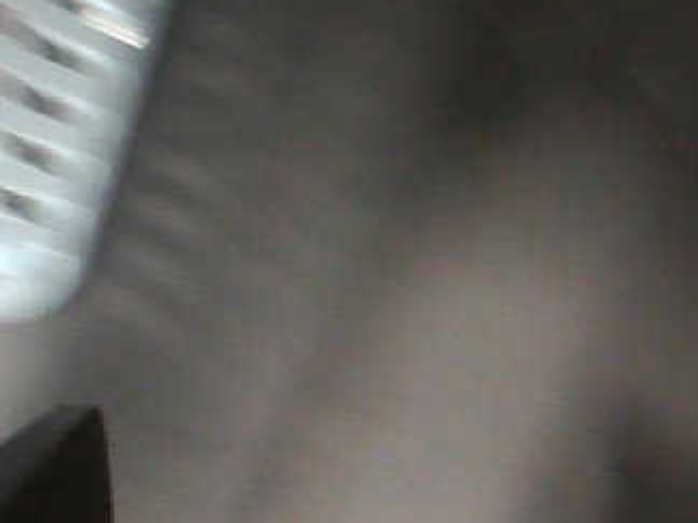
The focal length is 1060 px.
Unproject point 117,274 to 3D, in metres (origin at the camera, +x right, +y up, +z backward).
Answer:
(-0.079, -0.004, -0.384)

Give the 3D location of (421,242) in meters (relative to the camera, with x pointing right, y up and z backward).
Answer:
(0.024, 0.006, -0.354)

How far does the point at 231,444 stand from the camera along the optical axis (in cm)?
36.6

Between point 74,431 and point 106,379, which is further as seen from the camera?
point 106,379

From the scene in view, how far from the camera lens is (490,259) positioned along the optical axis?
34.7 centimetres

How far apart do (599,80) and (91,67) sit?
0.16 metres

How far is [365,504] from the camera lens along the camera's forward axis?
1.153ft

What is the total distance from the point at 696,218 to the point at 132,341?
0.19 meters

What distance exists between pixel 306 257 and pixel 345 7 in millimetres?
87

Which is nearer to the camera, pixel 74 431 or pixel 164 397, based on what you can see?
pixel 74 431

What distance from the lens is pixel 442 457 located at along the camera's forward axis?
346mm

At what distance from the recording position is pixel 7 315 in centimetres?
38.6

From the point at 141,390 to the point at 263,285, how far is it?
2.17 inches

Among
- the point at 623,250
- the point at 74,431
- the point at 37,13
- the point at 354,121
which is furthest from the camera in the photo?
the point at 354,121

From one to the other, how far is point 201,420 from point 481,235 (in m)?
0.11

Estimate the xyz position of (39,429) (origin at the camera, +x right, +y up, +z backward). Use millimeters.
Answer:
(-31, -17, -115)

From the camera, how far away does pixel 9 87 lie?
1.040ft

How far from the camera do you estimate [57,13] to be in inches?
12.44

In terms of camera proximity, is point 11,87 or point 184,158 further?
point 184,158

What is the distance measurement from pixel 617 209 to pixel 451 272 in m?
0.06

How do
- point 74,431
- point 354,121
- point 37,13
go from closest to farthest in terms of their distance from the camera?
point 74,431 → point 37,13 → point 354,121

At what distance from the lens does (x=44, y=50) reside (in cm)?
32.4

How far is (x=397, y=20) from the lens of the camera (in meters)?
0.36
